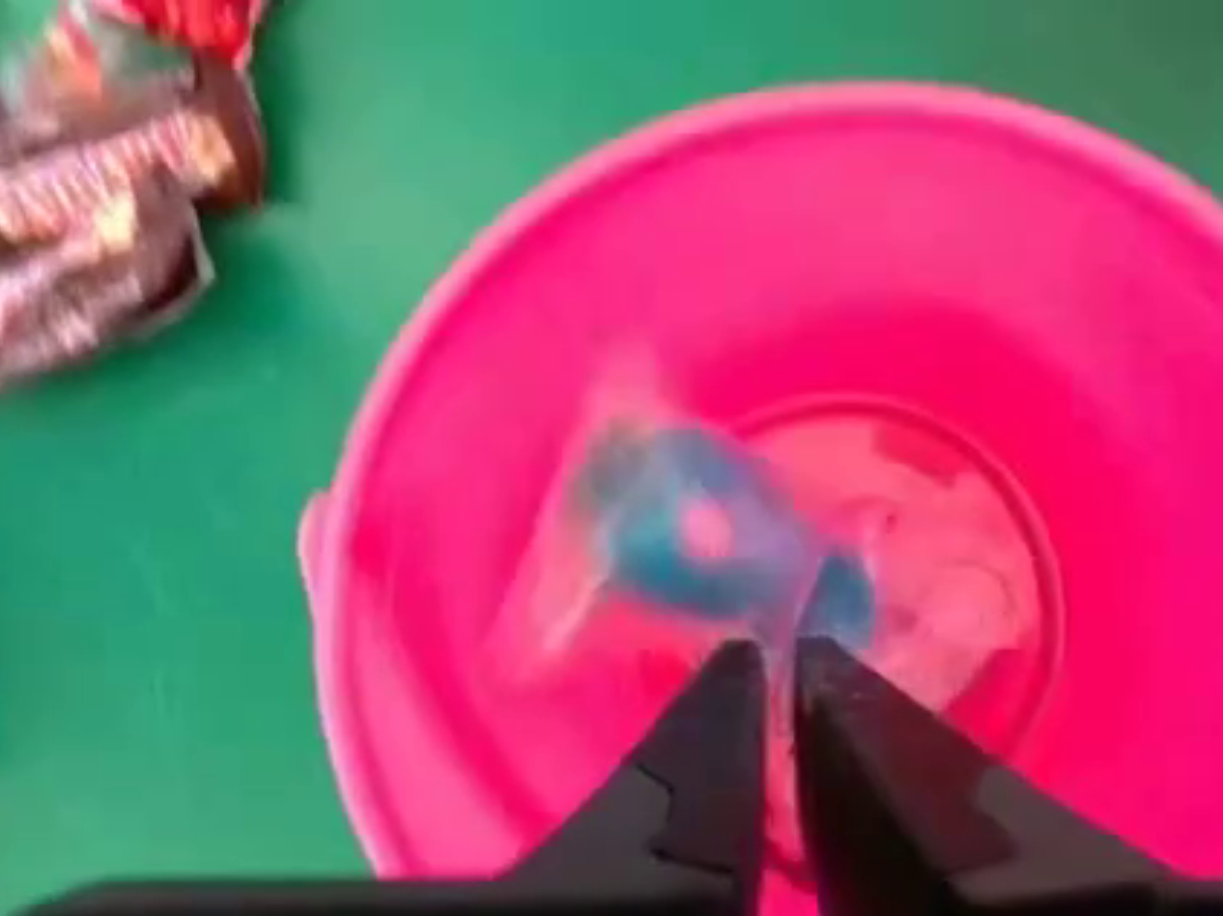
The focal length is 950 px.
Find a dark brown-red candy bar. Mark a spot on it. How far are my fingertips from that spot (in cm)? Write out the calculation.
Where the fingertips would meet: at (790, 678), depth ≈ 10.9 cm
Dark brown-red candy bar: at (85, 291), depth ≈ 25.2 cm
Forward = object depth − fingertip depth = 25.2 − 10.9 = 14.3 cm
Right of the fingertips ≈ -17.5 cm
Down from the fingertips ≈ -7.9 cm
Distance = √(forward² + right² + down²) = √(14.3² + (-17.5)² + (-7.9)²) = 23.9 cm
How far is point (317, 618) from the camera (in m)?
0.137
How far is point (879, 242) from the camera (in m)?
0.144
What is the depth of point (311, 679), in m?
0.260
